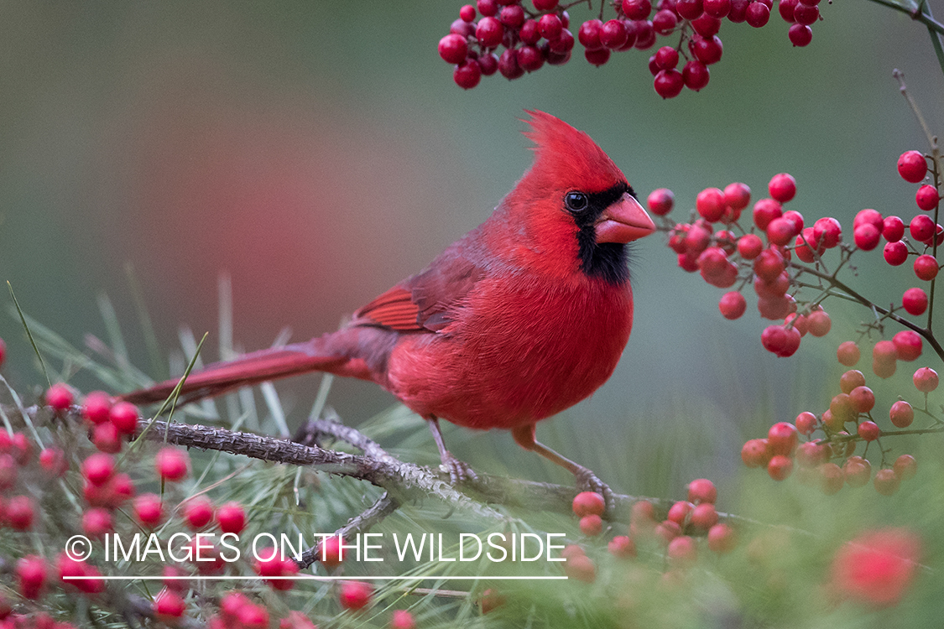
How far away from the viewer does the red bird near <490, 308> sit (centimeters)? Roughly is fine. Tell me briefly.
Answer: The camera sees the red bird near <490, 308> at a depth of 51 cm.
